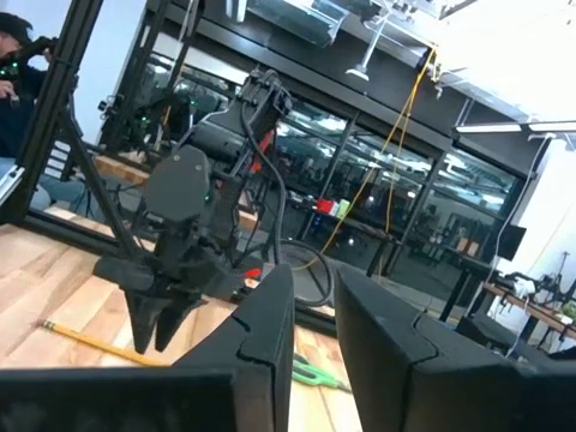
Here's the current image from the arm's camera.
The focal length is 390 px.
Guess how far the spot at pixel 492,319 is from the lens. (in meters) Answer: approximately 3.517 m
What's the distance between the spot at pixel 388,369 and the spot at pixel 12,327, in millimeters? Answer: approximately 519 mm
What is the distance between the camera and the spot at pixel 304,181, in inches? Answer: approximately 175.6 in
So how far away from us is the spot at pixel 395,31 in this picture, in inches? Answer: approximately 159.6 in
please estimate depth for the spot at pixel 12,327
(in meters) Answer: approximately 0.450 m
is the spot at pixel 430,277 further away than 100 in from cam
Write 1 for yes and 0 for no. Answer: 1
